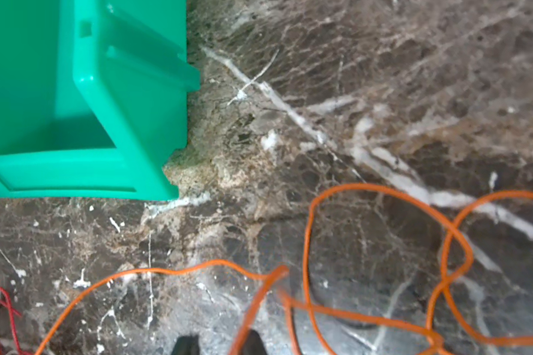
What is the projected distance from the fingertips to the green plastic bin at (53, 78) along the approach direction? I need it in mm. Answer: 167 mm
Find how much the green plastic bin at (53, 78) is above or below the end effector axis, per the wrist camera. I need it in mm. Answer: up by 17 mm
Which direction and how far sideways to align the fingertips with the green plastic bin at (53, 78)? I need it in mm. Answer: left by 108 mm
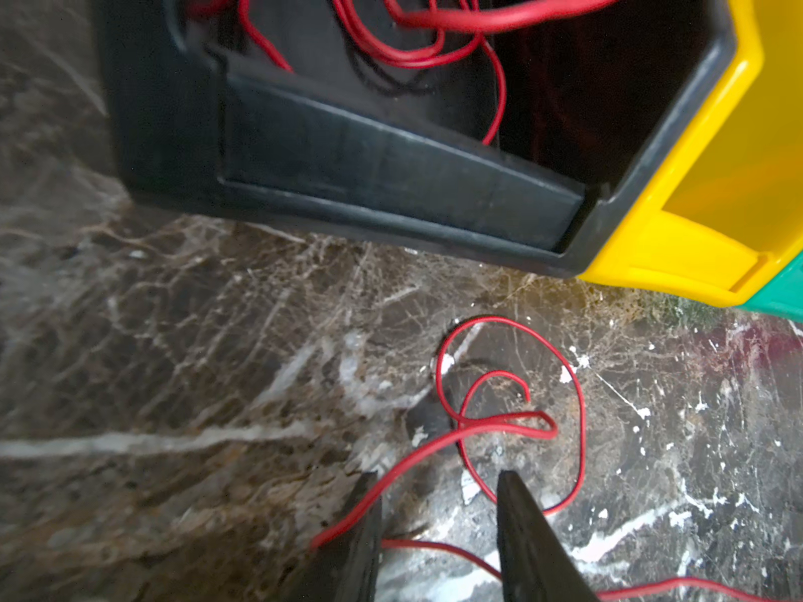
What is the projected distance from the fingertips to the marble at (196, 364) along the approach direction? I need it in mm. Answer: 6 mm
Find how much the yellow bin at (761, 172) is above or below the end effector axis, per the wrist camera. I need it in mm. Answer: up by 67 mm
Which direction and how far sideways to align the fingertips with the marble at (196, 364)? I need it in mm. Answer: left by 60 mm
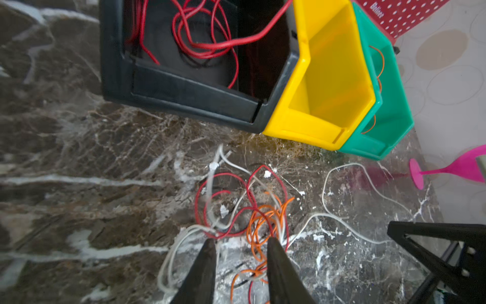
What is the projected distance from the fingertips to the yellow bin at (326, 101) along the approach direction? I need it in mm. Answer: 169 mm
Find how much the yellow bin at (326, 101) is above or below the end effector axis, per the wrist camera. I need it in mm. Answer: up by 41 mm
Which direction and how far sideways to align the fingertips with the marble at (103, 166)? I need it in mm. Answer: left by 94 mm
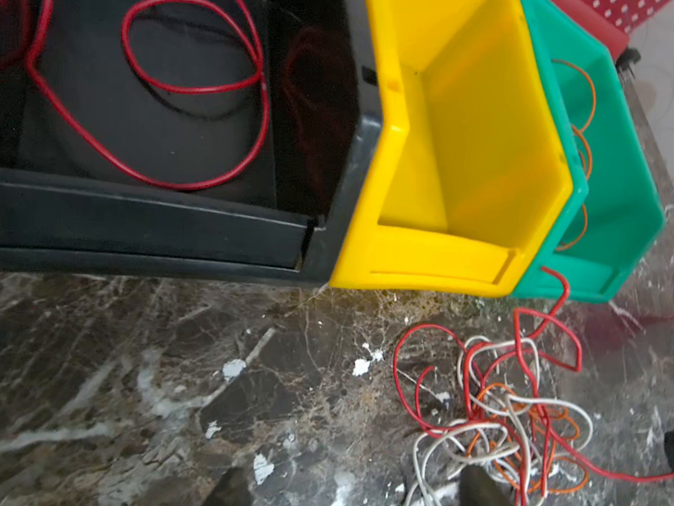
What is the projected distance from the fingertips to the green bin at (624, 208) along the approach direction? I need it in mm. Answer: 200 mm
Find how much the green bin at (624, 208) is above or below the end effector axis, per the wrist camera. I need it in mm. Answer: up by 7 mm
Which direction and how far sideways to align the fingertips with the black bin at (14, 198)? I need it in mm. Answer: left by 89 mm
